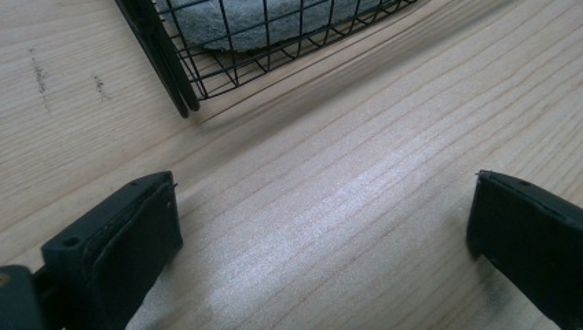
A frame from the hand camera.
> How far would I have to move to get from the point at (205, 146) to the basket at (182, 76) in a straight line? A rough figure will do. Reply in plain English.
Just about 1 in.
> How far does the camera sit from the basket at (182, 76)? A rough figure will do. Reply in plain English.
Estimated at 4 in.
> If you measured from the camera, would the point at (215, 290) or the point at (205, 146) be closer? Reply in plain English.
The point at (215, 290), it seems.
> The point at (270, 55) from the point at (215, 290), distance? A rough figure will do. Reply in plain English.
It comes to 4 in.
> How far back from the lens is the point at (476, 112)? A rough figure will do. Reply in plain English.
5 in, roughly.
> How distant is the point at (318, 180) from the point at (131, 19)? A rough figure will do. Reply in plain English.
Around 3 in.
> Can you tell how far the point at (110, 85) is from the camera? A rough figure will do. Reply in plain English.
The depth is 5 in.
